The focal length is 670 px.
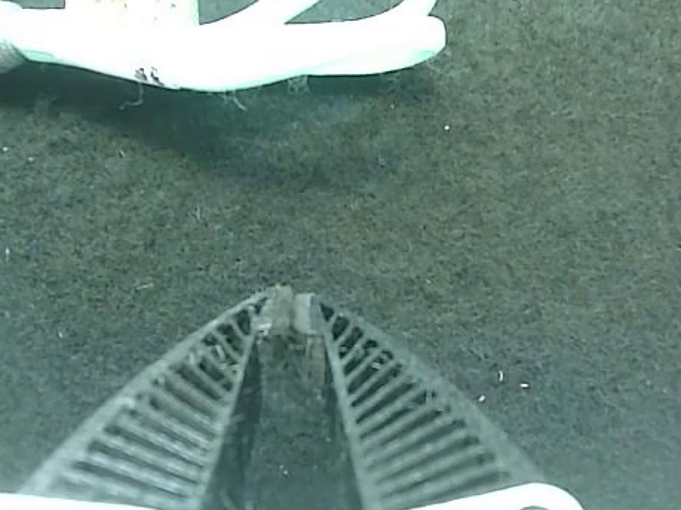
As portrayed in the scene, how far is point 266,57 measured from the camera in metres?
0.141

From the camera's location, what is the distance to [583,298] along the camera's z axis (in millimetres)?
152

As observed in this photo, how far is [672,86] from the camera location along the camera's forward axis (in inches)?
6.10

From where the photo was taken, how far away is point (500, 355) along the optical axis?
15.2 cm

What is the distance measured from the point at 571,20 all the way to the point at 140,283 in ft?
0.394

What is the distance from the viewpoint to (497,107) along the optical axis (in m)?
0.158

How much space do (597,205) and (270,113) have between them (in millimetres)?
79

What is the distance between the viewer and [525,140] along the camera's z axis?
0.156m

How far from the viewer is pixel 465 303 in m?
0.154

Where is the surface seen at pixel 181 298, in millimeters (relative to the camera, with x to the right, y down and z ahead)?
(-37, 10, 159)

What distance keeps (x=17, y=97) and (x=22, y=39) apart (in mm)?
18

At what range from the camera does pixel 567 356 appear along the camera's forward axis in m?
0.151

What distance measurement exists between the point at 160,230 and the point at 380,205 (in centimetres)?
5.3

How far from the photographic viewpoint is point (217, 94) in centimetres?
16.3

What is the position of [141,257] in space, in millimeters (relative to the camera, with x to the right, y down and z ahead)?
(-48, 1, 161)

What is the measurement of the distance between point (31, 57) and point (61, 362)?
0.240 feet

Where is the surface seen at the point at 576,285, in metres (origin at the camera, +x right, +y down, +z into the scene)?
(0.052, 0.007, 0.152)

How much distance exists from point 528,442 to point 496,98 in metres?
0.078
